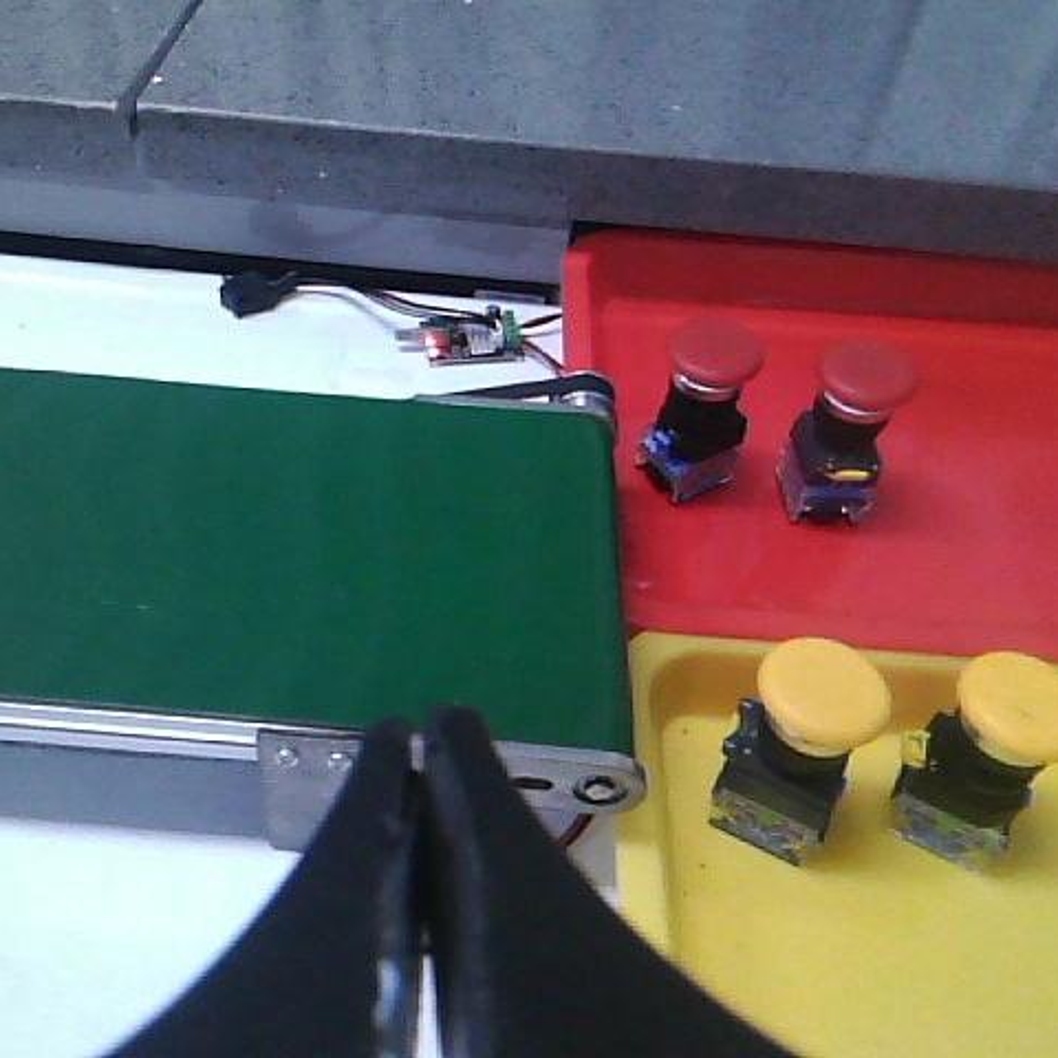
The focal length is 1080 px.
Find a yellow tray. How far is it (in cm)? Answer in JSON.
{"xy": [871, 948], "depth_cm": 34.4}
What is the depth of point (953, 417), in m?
0.513
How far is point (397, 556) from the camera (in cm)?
36.4
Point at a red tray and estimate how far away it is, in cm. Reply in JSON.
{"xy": [988, 549], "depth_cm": 45.7}
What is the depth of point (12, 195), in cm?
58.0
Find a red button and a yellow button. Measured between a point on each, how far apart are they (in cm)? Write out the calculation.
Red button: at (715, 353), depth ≈ 42.6 cm
Yellow button: at (823, 695), depth ≈ 31.9 cm
Offset in the image plane ≈ 11.5 cm
Depth offset = 42.6 - 31.9 = 10.7 cm
Distance = √(offset in the image plane² + depth offset²) = √(11.5² + 10.7²) = 15.7 cm
